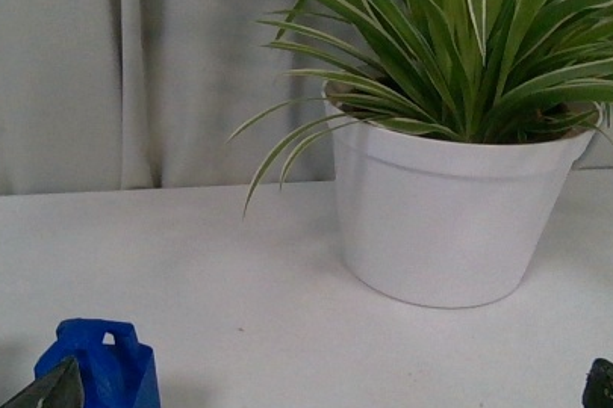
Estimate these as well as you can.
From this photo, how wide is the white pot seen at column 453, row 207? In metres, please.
It measures about 0.141 metres.
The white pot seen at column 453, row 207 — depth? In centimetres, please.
That's 36.9 centimetres.
